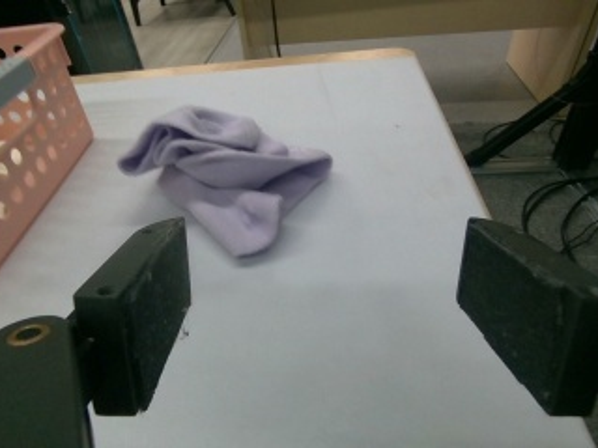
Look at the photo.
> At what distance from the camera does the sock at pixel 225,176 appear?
Approximately 21.2 centimetres.
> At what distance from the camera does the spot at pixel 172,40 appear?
Approximately 215.6 centimetres.
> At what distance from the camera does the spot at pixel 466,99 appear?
Approximately 155.1 centimetres.
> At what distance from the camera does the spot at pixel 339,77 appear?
Approximately 34.9 centimetres.
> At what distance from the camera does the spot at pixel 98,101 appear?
Approximately 37.4 centimetres.
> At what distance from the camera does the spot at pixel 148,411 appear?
Approximately 15.0 centimetres.
